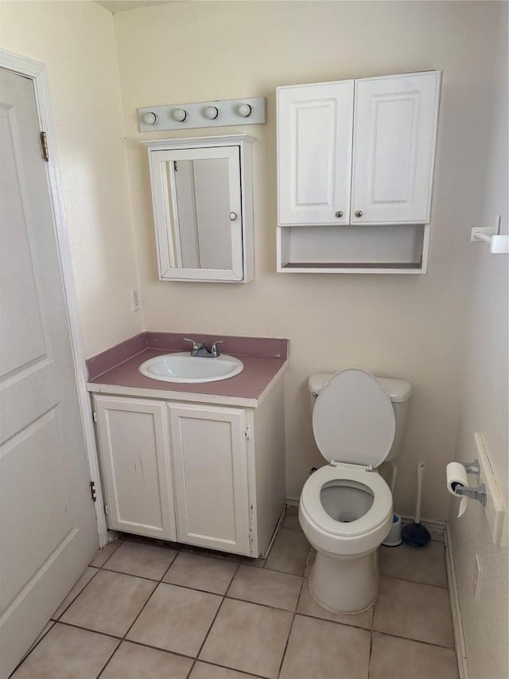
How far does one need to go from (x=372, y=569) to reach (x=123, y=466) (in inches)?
45.9

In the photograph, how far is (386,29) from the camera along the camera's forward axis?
181 cm

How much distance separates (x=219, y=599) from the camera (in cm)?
191

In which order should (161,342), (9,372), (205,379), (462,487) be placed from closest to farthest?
1. (462,487)
2. (9,372)
3. (205,379)
4. (161,342)

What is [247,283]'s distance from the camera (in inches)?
88.3

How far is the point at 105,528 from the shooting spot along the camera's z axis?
7.21 ft

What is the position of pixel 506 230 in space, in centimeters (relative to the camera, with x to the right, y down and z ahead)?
(76, -33, 138)

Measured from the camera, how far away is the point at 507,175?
143cm

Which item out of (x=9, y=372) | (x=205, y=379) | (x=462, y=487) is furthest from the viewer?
(x=205, y=379)

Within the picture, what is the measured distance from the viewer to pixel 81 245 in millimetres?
1958

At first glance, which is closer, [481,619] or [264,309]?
[481,619]

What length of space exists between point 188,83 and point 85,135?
53 centimetres

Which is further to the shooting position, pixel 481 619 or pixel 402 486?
pixel 402 486

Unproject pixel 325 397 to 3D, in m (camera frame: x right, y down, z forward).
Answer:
(0.31, 0.25, 2.01)

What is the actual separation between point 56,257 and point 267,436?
1.17m

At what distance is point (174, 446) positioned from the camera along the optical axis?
198 cm

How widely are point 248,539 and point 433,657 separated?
0.80 meters

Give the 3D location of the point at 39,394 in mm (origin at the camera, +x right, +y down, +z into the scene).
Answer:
(-819, 209, 1745)

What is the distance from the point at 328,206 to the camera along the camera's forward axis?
6.11ft

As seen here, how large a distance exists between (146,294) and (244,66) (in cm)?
117

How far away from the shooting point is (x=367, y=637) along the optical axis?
173 centimetres

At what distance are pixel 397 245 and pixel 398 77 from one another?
648 millimetres
